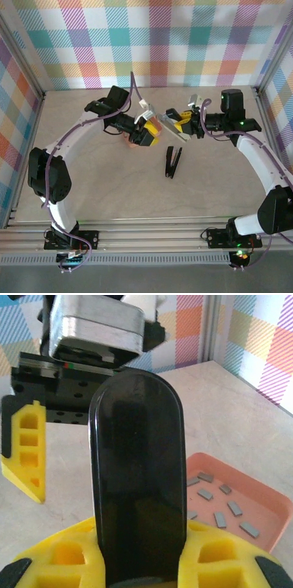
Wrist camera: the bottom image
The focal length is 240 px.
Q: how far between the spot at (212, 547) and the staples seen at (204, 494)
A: 14.9 inches
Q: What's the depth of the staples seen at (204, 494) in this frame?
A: 17.0 inches
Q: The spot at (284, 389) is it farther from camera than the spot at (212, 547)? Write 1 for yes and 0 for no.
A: 1
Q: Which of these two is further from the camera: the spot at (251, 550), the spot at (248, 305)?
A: The spot at (248, 305)
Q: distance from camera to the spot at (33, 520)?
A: 16.4 inches
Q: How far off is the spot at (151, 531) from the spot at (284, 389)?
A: 25.3 inches
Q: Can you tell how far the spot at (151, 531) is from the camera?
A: 2.8 inches
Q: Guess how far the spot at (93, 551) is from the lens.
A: 2.6 inches
